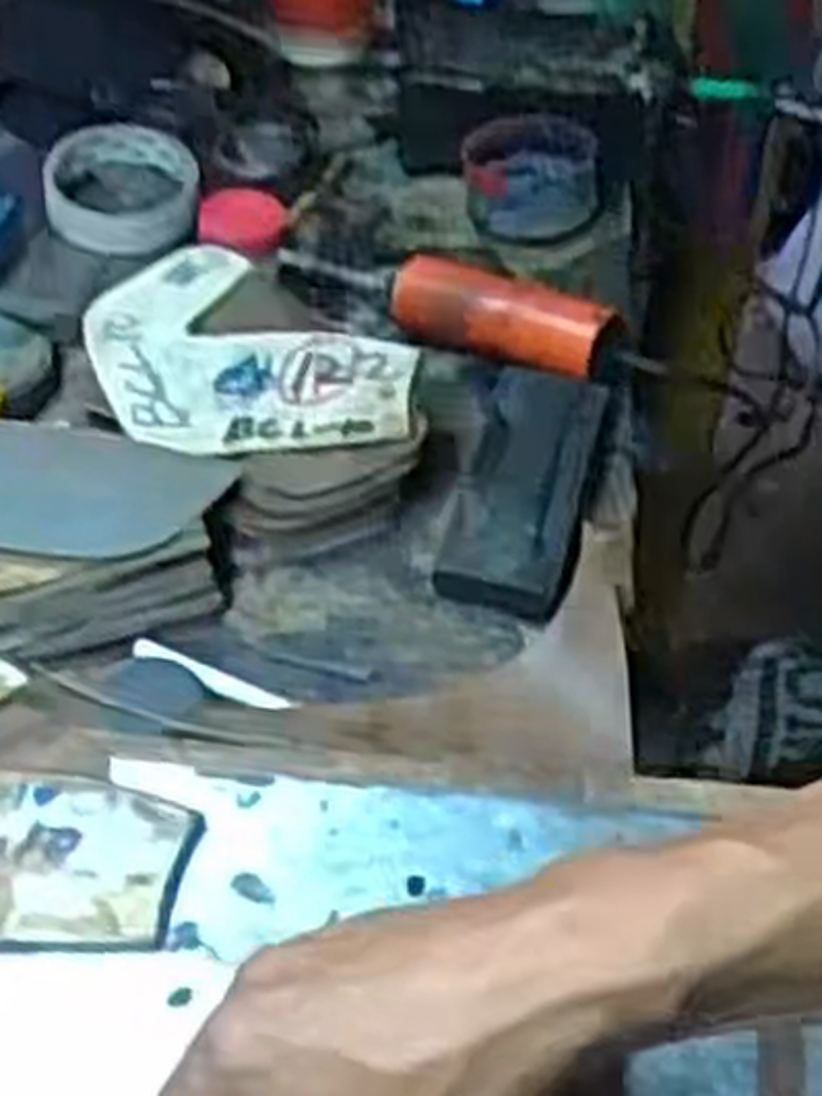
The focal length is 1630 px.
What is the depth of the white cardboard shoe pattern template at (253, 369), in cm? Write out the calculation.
Edges: (86, 350), (420, 350)
Real size ≈ 14.9 cm
Size in the image = 420 - 86 = 334 px
Distance from the camera = focal length · real size / size in the image = 1630 · 14.9 / 334 = 72.7 cm
